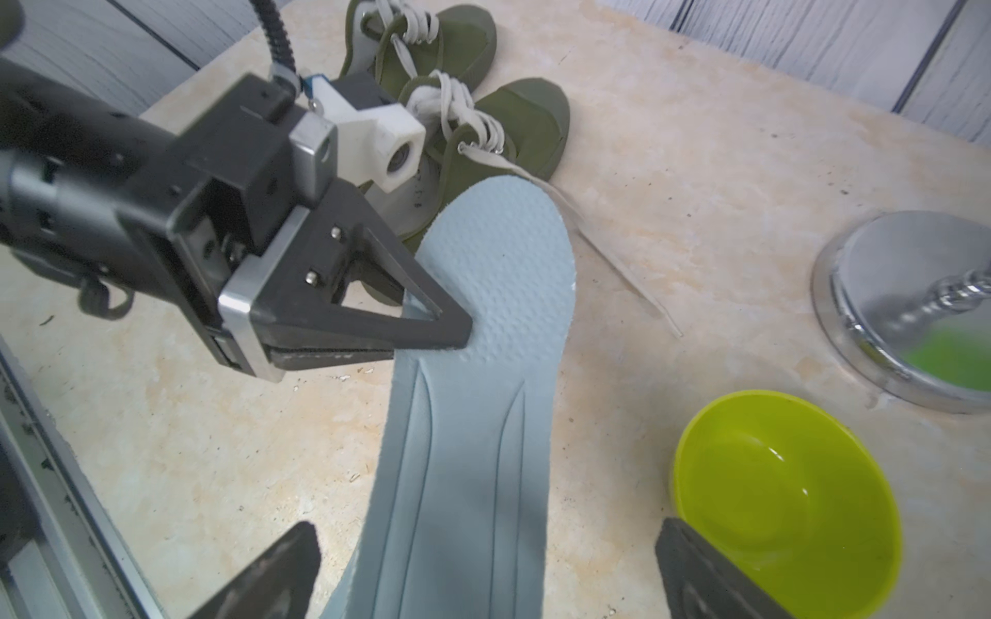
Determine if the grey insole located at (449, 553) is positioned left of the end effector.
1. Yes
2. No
1
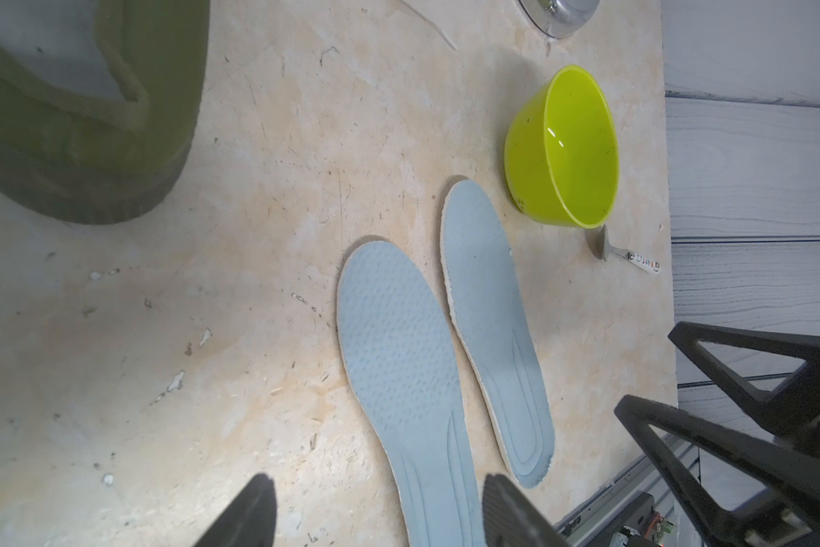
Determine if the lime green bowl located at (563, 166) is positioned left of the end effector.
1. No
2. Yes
1
